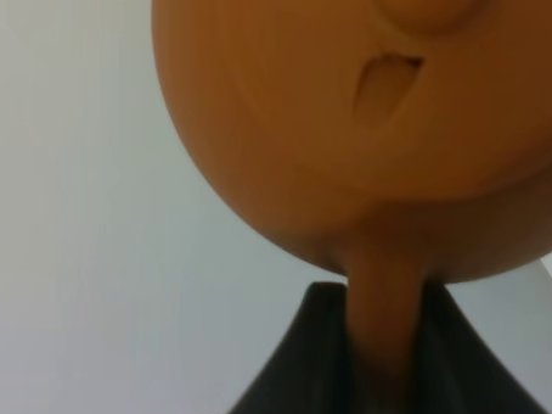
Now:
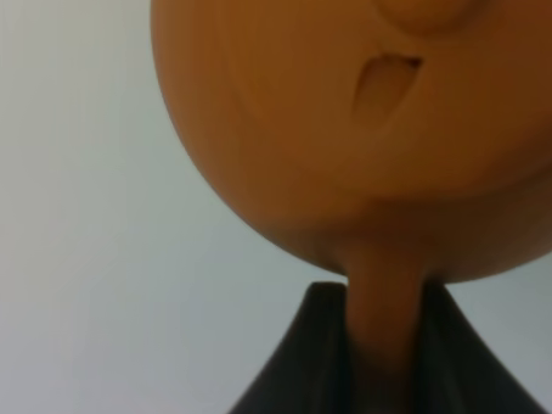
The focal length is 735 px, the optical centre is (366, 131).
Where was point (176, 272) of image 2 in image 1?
[152, 265]
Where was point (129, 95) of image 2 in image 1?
[111, 86]
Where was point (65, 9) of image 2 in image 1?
out of view
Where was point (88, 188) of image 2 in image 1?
[65, 178]
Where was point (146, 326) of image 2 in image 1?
[120, 320]
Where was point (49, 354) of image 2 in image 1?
[19, 345]
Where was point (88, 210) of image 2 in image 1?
[64, 200]
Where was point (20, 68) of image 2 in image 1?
[0, 54]
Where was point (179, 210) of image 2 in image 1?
[157, 203]
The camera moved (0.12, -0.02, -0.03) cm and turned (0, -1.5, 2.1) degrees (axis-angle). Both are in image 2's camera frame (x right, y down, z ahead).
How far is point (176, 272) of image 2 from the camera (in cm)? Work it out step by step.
In image 1: (152, 265)
Lens distortion: small
Corrected for the turn = (152, 265) rotated by (0, 1.5, -2.1) degrees = (178, 271)
Shift in x = 178 − 176 = 2 px, too small to triangulate
Depth ≈ 30.7 cm
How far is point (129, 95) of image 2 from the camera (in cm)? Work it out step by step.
In image 1: (111, 86)
Lens distortion: small
Corrected for the turn = (111, 86) rotated by (0, 1.5, -2.1) degrees = (131, 95)
Shift in x = 131 − 129 = 2 px, too small to triangulate
Depth ≈ 29.8 cm
